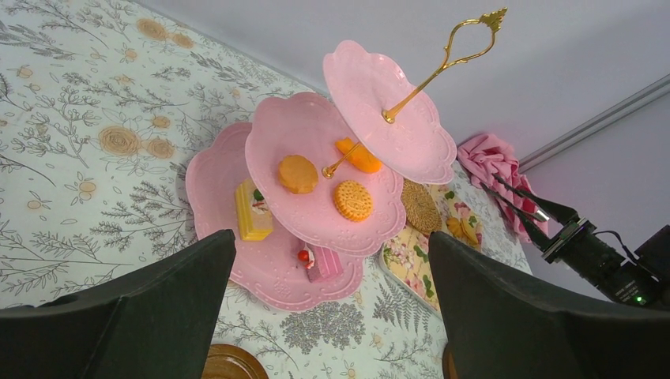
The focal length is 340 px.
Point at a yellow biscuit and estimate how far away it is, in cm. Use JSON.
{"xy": [352, 197], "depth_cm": 36.6}
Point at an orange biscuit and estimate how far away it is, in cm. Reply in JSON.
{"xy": [299, 177], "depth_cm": 33.1}
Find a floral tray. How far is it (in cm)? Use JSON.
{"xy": [403, 258], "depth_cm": 54.1}
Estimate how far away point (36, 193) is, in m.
0.298
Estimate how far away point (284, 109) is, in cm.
37.2
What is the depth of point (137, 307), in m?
0.077
